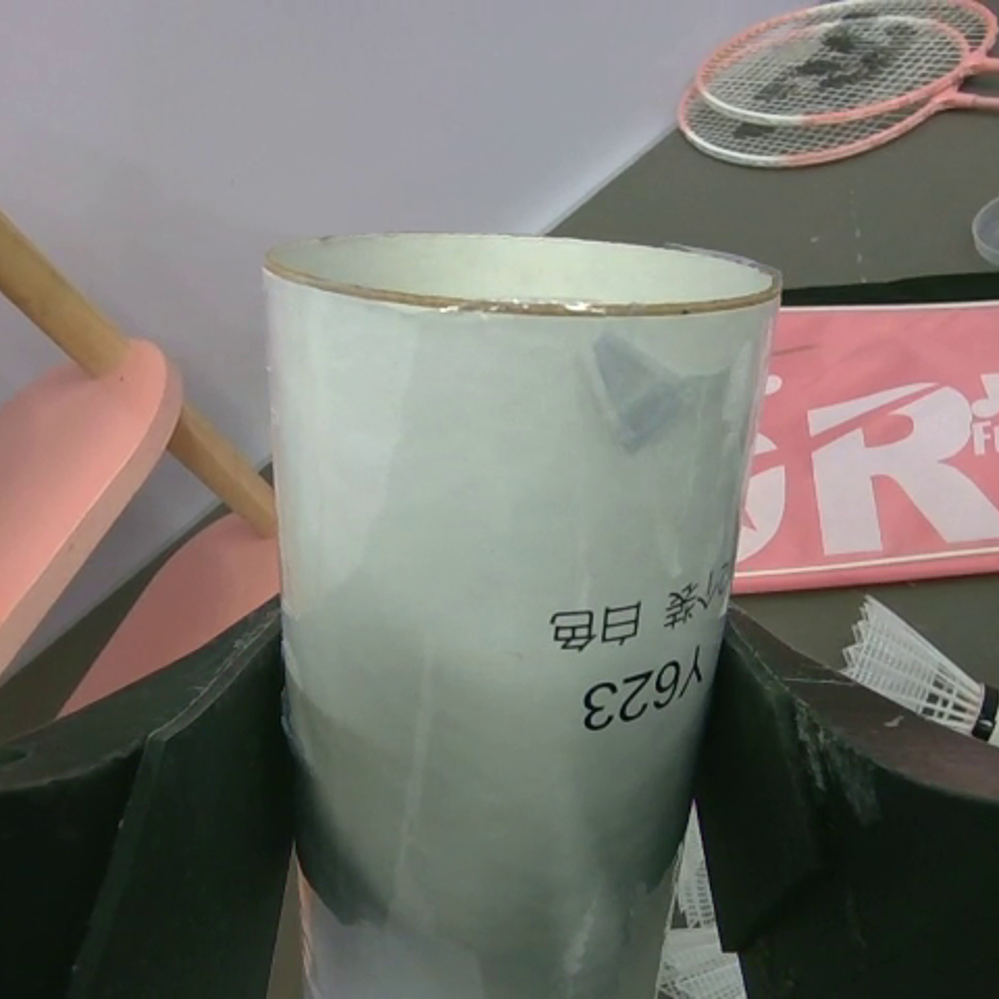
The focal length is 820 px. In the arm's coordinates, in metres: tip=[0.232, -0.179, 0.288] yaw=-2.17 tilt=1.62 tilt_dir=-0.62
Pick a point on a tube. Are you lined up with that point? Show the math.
Tube: pixel (513, 479)
Going straight down, the gripper lands at: (754, 942)
Error right in the image ≈ 0.029 m (measured in the arm's xy plane; from this camera angle, the point appears left of the landing spot)
Error up in the image ≈ -0.032 m (measured in the arm's xy plane; from this camera angle, the point appears above the landing spot)
Image right, in the arm's axes = (cos(yaw), sin(yaw)) = (cos(-2.17), sin(-2.17)) = (-0.564, -0.826)
Image up, in the arm's axes = (-sin(yaw), cos(yaw)) = (0.826, -0.564)
Move = error right × image right + error up × image up = 0.029 × (-0.564, -0.826) + (-0.032) × (0.826, -0.564) = (-0.043, -0.006) m
New position = tip + move = (0.232, -0.179) + (-0.043, -0.006) = (0.189, -0.185) m
Length of the move = √((-0.043)² + (-0.006)²) = 0.043 m
Lined up (within 0.02 m)? 0.043 ≥ 0.02, so no
